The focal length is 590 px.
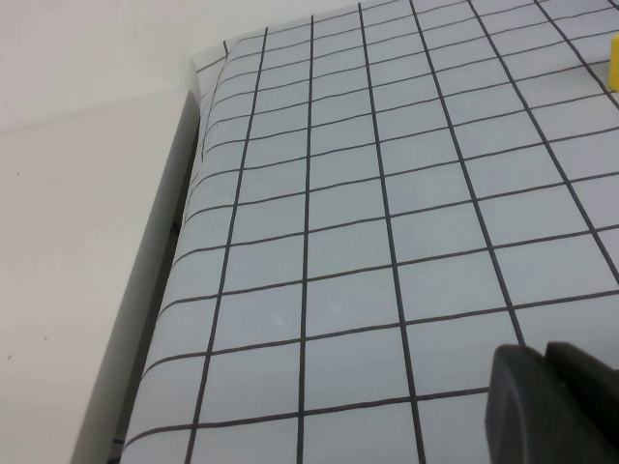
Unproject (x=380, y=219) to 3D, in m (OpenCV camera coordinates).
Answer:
(0.039, -0.009, 0.327)

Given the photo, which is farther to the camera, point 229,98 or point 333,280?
point 229,98

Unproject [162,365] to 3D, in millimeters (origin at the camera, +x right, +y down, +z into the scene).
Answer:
(-73, 64, 292)

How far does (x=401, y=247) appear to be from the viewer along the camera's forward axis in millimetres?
306

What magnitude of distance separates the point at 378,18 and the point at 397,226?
287 mm

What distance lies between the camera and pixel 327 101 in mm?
444

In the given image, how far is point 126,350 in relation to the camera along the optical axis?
14.94 inches

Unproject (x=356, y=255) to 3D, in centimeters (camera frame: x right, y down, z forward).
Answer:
(2.4, 1.0, 31.0)

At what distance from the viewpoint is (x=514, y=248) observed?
0.286m

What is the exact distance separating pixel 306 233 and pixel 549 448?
26.2 cm

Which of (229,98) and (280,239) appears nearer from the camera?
(280,239)

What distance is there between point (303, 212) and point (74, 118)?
39.4 centimetres

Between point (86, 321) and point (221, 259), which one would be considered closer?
point (221, 259)

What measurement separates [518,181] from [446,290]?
0.283 feet

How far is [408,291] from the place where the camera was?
0.283m

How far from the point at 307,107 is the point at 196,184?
104 mm

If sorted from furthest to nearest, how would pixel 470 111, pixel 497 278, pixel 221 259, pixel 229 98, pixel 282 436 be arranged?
1. pixel 229 98
2. pixel 470 111
3. pixel 221 259
4. pixel 497 278
5. pixel 282 436

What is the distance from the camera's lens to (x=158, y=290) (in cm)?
43.7

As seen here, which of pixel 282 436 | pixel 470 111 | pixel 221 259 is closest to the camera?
pixel 282 436

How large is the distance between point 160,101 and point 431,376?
0.468 m

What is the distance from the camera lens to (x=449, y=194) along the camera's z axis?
0.328 m

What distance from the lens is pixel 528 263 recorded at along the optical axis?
277 millimetres

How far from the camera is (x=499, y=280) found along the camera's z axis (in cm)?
27.4
